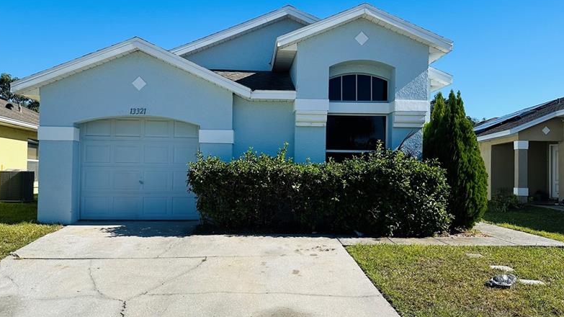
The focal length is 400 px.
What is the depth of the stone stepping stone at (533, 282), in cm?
560.9
